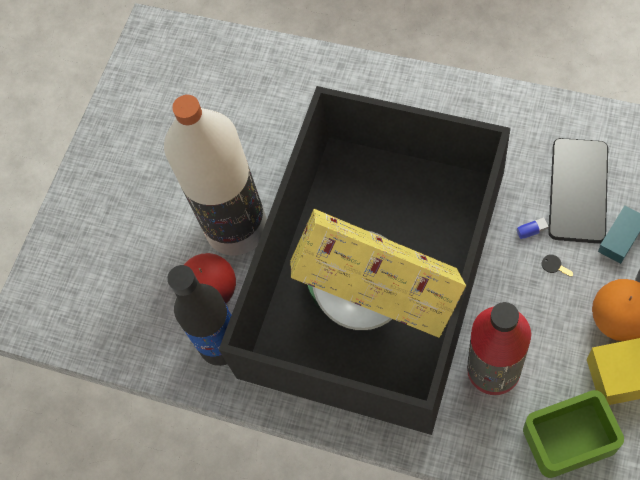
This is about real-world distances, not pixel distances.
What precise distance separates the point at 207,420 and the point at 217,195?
35.88 inches

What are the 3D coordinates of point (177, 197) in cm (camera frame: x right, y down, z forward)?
(-20.2, -6.0, 138.6)

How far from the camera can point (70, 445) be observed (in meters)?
1.989

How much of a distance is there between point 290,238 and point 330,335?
0.146 meters

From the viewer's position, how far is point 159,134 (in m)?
1.433

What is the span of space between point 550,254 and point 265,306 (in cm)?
38.1

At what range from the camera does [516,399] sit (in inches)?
48.00

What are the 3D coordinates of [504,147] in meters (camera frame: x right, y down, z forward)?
(0.232, -0.116, 1.231)

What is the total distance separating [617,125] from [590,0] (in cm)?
105.3

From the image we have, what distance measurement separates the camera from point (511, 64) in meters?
2.258

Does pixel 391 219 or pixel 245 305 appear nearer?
pixel 245 305

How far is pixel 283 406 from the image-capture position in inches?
49.03

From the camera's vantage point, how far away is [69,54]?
7.866 feet

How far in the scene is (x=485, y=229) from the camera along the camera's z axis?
1.250 m

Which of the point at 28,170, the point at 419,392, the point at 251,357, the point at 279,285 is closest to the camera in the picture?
the point at 251,357

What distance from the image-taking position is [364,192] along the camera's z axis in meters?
1.356

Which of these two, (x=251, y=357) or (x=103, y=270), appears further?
(x=103, y=270)
